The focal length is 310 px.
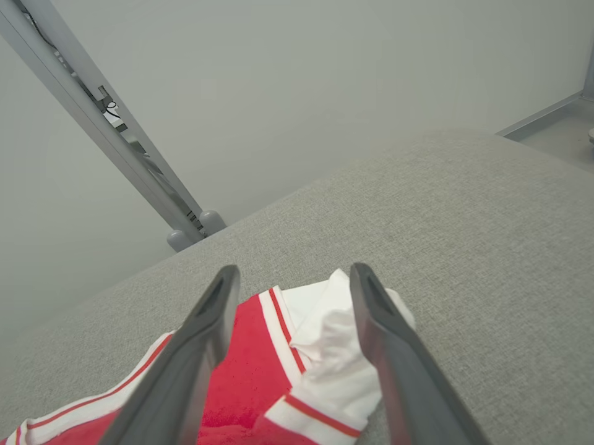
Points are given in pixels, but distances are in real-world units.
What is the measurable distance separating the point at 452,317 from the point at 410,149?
0.667 ft

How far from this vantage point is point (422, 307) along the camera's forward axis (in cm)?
18.0

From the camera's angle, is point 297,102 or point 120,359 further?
point 297,102

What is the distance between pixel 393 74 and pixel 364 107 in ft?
0.24

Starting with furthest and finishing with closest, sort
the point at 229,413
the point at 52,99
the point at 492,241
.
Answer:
the point at 52,99 → the point at 492,241 → the point at 229,413

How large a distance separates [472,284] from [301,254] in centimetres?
12.2

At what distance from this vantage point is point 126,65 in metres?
0.44

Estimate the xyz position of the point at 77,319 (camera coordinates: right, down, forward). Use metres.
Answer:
(-0.228, 0.100, 0.303)

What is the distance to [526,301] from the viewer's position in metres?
0.17

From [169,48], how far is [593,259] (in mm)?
521

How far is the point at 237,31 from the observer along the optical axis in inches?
18.20

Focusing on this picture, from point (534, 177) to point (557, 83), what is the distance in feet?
2.20

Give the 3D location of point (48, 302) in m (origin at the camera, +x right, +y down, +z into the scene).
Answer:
(-0.488, 0.156, 0.571)

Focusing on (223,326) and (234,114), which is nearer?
(223,326)

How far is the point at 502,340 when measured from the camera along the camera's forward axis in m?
0.15

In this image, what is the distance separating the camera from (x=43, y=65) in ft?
1.33

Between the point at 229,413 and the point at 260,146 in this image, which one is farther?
the point at 260,146

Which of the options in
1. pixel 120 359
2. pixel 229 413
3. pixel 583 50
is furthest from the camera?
pixel 583 50

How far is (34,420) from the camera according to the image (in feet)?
0.68

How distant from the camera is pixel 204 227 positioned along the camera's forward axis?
0.61 meters

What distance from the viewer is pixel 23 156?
0.45 metres

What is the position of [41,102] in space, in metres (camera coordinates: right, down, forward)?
(-0.356, -0.168, 0.424)

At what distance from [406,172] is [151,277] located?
0.911 ft
